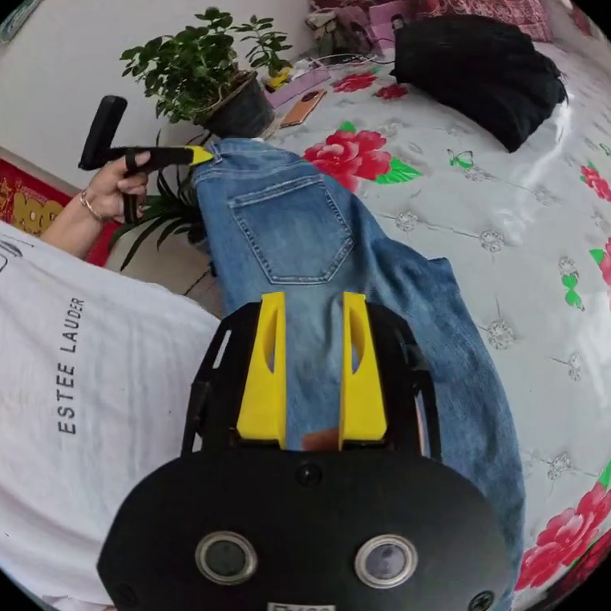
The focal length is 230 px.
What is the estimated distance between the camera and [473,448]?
0.148m

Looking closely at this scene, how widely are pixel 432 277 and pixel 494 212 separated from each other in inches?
4.96

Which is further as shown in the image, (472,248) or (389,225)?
(389,225)

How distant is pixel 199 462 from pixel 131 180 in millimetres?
321

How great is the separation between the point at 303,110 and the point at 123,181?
0.472 meters

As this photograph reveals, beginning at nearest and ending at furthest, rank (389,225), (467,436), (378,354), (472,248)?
(378,354), (467,436), (472,248), (389,225)

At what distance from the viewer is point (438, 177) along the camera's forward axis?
0.814 ft

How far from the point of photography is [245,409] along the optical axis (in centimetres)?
6.6

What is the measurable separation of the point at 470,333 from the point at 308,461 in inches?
8.33

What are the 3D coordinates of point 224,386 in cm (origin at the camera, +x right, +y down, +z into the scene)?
(-2.8, 2.8, 7.2)

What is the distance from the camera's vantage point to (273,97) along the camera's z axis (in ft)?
1.691

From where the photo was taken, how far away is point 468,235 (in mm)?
214

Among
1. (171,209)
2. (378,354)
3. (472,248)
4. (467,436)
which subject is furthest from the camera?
(171,209)

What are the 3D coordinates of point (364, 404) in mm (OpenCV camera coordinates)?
(19, 31, 66)

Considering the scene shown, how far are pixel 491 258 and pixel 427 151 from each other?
0.636ft

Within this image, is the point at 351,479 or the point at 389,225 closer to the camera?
the point at 351,479

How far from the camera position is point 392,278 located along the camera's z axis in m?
0.230

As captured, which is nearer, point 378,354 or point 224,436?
point 224,436

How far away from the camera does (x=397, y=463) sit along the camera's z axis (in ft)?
0.150

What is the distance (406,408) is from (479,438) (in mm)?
176

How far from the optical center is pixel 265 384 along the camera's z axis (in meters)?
0.073

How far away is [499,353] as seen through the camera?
0.171m

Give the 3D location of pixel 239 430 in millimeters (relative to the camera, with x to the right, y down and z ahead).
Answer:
(-20, 38, 60)
